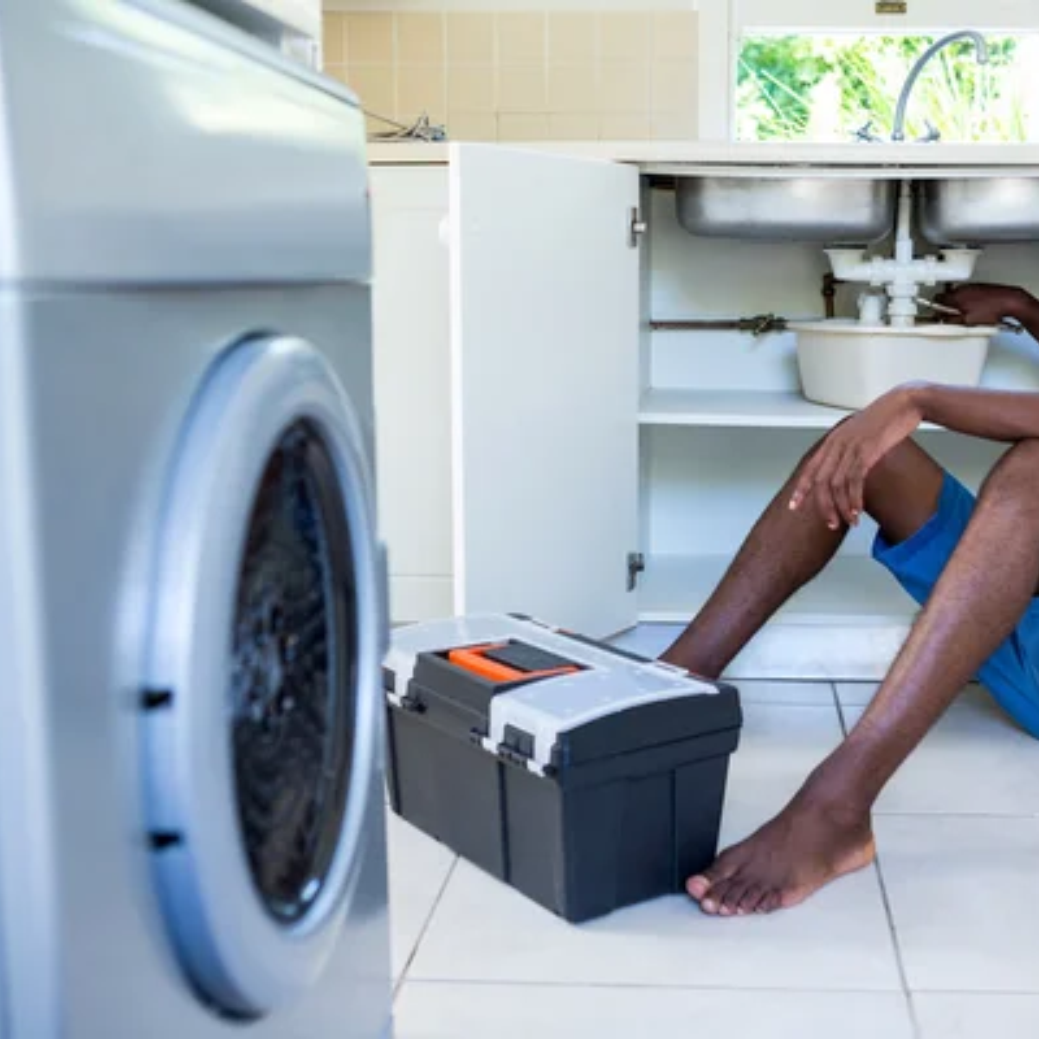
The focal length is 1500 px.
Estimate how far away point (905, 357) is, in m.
2.41
